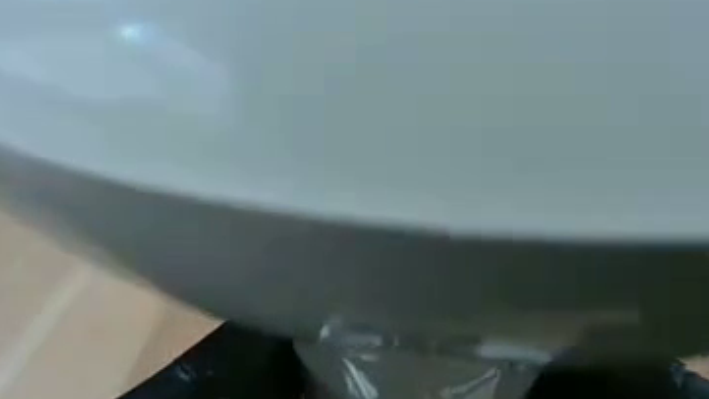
Point x=6, y=333 and point x=61, y=256: how much farther off is the second one?
Answer:
0.036 m
Point x=238, y=398 and point x=163, y=339: how much farther off is the second one?
Answer:
0.163 m
Point x=234, y=370 and point x=16, y=325: how much farther off is the second one?
Answer:
0.159 m
what depth is point x=85, y=293 at
Answer:
0.247 m
What's the straight distance from point x=85, y=293 over to point x=16, y=325?
Answer:
0.027 m
